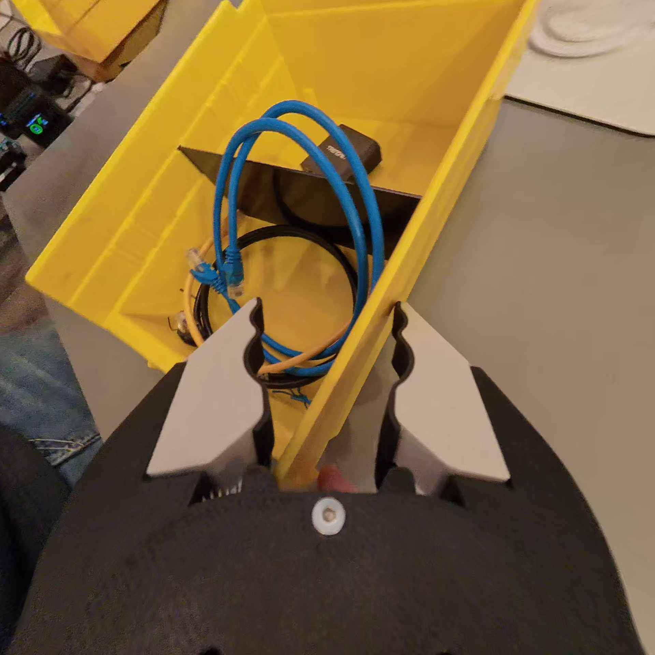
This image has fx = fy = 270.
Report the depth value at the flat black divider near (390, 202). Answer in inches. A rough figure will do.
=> About 6 inches.
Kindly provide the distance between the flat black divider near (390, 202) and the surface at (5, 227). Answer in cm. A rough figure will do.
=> Roughly 290 centimetres.
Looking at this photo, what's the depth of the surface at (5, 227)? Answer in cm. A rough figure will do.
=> The depth is 189 centimetres.
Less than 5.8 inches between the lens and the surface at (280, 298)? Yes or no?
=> no
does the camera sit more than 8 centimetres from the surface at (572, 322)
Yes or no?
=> yes
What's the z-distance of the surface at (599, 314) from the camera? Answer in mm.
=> Somewhere near 164 millimetres.
